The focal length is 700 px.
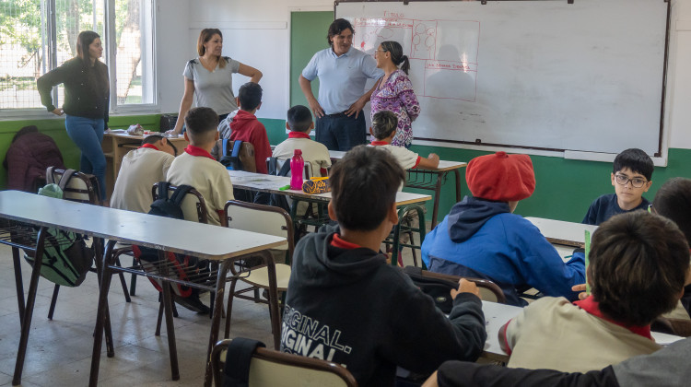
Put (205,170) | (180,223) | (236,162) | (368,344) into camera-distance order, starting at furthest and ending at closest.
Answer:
(236,162)
(205,170)
(180,223)
(368,344)

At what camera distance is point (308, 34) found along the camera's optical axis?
6949 millimetres

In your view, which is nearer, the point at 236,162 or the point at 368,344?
the point at 368,344

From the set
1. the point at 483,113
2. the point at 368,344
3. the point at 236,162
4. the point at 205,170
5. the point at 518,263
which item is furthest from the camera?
the point at 483,113

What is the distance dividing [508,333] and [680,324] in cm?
54

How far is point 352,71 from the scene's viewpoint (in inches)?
241

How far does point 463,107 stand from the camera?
6.09 m

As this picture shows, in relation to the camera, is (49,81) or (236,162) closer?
(236,162)

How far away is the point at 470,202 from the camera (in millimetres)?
2291

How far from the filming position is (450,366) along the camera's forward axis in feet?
4.01

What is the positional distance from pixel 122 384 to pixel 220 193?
3.28ft

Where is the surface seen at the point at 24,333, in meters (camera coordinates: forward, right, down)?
(2.89, -1.32, 0.57)

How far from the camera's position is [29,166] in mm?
6305

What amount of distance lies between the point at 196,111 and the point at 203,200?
0.60 m

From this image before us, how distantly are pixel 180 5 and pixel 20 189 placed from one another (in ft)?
9.15

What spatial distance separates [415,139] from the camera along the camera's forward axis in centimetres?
639

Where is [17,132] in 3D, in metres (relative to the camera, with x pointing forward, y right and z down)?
(6.37, -2.98, -0.56)

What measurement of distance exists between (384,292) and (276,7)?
6.12 m

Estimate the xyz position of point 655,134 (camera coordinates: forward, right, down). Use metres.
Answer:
(5.30, 2.34, -0.44)

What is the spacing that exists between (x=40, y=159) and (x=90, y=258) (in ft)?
12.2

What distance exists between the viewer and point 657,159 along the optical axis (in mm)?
5297

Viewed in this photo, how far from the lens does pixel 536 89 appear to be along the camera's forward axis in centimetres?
575

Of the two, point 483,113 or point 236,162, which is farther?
point 483,113
